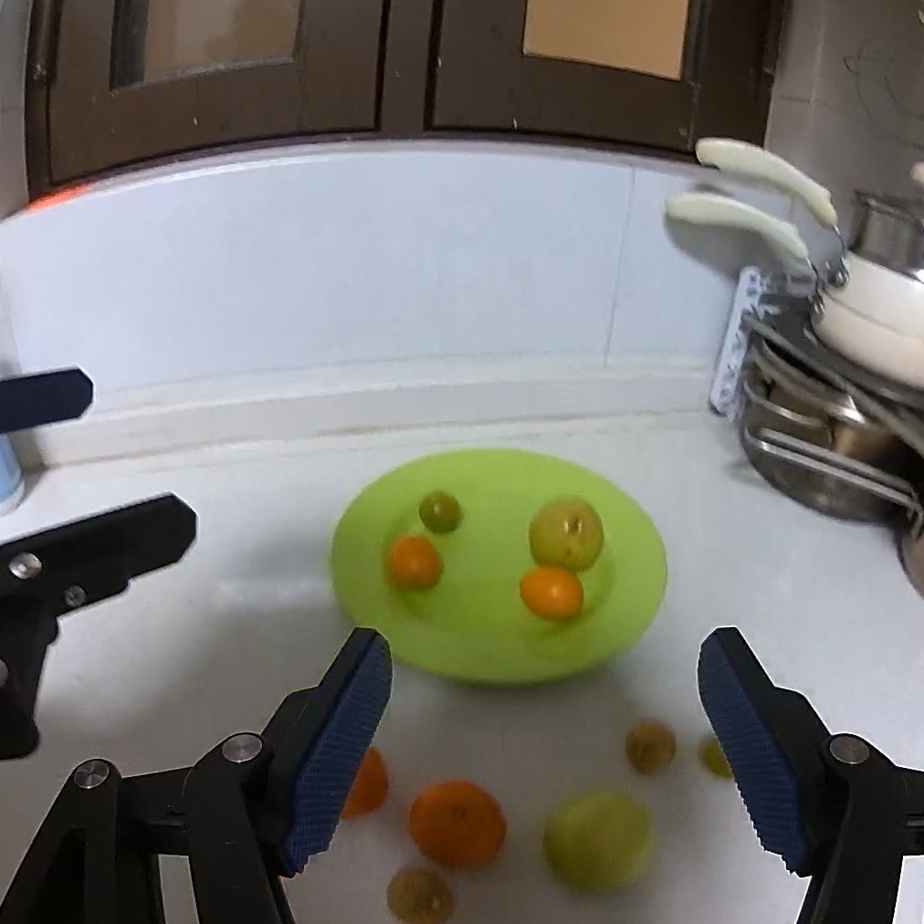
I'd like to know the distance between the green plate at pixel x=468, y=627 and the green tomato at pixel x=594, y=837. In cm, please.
Roughly 15.4 centimeters.
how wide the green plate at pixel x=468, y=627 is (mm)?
About 214 millimeters, judging by the image.
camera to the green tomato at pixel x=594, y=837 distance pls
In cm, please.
It's roughly 19.4 centimeters from the lens.
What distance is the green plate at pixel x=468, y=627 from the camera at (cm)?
32.1 centimeters from the camera.
